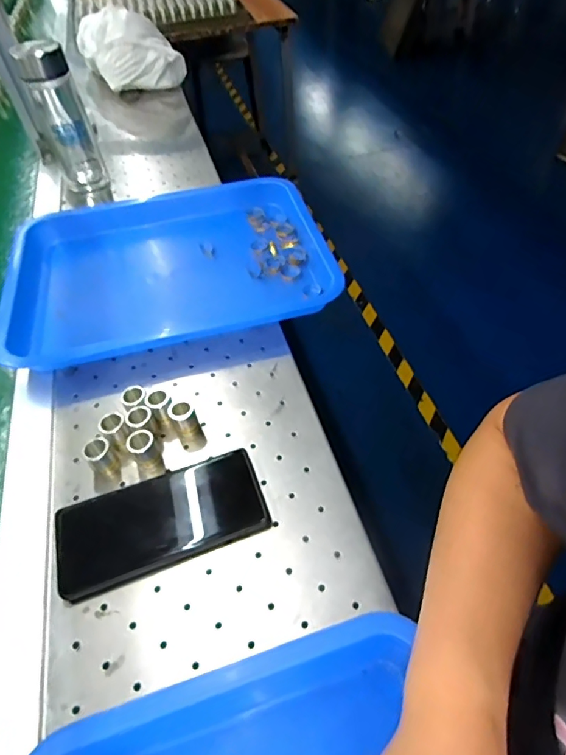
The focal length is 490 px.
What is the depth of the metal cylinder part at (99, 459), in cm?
43.1
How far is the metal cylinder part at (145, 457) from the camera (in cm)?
43.0
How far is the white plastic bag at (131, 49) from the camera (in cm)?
106.9
